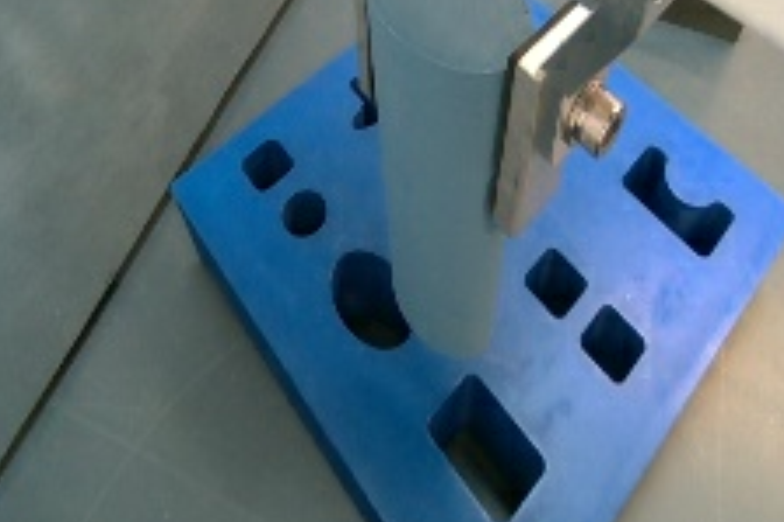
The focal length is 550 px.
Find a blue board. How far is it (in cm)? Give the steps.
Pixel: (495, 478)
Endpoints: (319, 438), (740, 167)
Apparent size = sqrt((740 - 319)^2 + (438 - 167)^2) = 501 px
Physical size ≈ 23.8 cm
Distance from the camera = focal length * physical size / apparent size = 550 * 23.8 / 501 = 26.1 cm
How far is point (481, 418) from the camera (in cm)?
25.5
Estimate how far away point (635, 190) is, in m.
0.310
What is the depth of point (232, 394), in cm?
28.5
